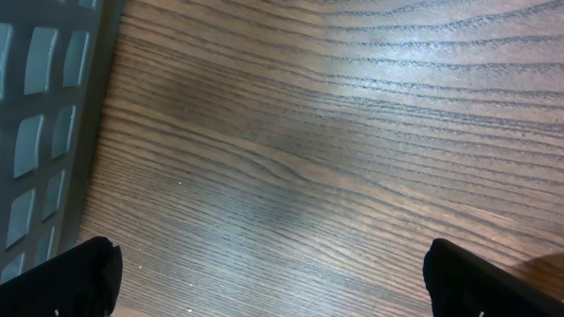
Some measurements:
Tell me how to nudge the arm so it's aiming right at the grey plastic lattice basket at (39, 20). left: 78 millimeters; up: 65 millimeters
Advance the TCP 77 millimeters along its approach direction: would it remain short of the grey plastic lattice basket? no
